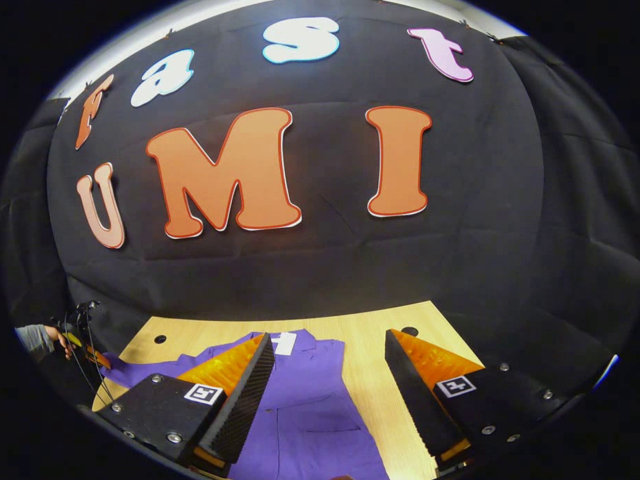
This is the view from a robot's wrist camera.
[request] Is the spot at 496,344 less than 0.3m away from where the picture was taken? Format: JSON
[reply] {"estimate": false}
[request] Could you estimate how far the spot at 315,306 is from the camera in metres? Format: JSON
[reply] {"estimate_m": 0.679}
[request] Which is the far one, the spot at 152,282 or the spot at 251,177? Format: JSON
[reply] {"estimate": "spot at 152,282"}
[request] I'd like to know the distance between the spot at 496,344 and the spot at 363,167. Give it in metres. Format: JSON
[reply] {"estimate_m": 1.120}
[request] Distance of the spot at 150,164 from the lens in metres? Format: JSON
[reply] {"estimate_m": 0.400}
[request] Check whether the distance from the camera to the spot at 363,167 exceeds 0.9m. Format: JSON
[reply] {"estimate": false}
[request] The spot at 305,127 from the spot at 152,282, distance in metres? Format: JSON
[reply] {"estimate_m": 0.694}
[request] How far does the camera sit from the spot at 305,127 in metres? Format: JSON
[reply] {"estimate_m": 0.409}
